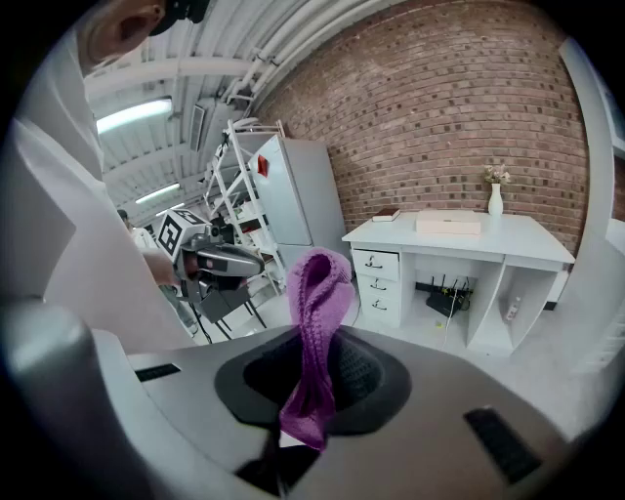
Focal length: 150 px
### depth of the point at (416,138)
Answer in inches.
I'd say 31.1 inches.

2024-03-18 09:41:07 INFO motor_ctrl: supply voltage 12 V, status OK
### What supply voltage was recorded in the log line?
The recorded supply voltage was 12 V.

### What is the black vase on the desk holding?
The vase is actually white, and it holds flowers.

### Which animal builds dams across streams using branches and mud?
The beaver

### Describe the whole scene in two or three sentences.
A wide fisheye view shows a purple textured cloth at a gripper in the foreground, with a person in white on the left. Behind it, a white desk with drawers stands against a brick wall, holding a vase of flowers and a pale box. A tall pale cabinet or fridge and a white shelving rack stand further left, under a white ceiling with strip lights.

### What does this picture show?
It shows a gripper's view of a purple cloth in a room with a brick wall, a white desk and a person in white standing nearby.

